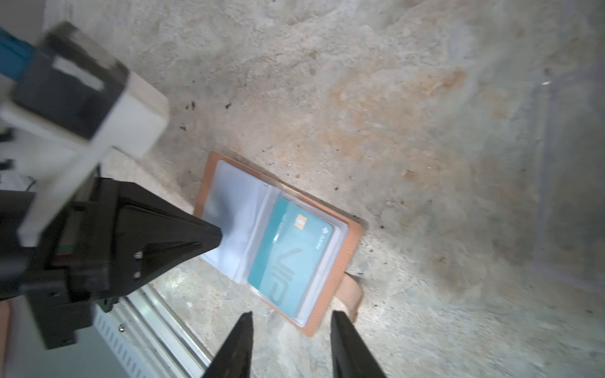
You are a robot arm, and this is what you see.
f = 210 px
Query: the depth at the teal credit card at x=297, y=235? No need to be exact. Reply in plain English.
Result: It's roughly 184 millimetres from the lens.
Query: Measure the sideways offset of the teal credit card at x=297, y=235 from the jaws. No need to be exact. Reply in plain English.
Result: I'd say 7 millimetres to the right.
